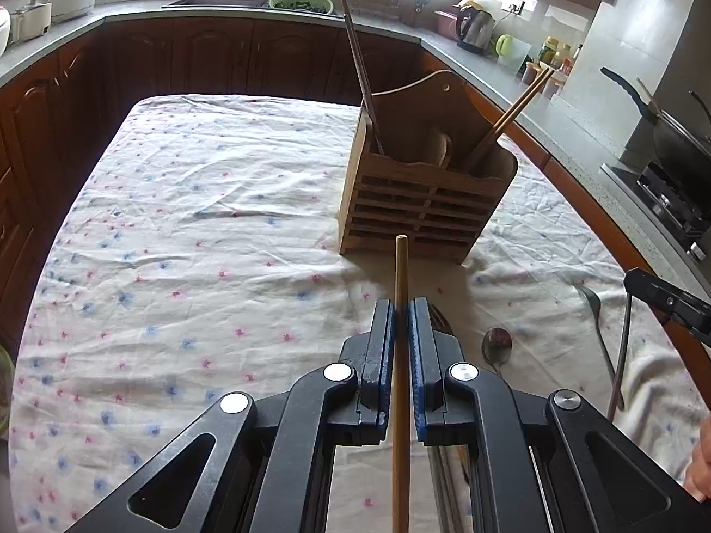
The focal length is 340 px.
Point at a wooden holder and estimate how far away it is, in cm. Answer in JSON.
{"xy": [393, 193], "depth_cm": 29.6}
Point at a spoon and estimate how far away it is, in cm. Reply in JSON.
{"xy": [496, 345], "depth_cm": 28.5}
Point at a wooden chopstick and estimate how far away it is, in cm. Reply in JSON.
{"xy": [542, 77], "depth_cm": 31.0}
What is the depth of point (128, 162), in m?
0.329
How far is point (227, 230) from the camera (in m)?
0.310
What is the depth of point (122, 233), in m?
0.256
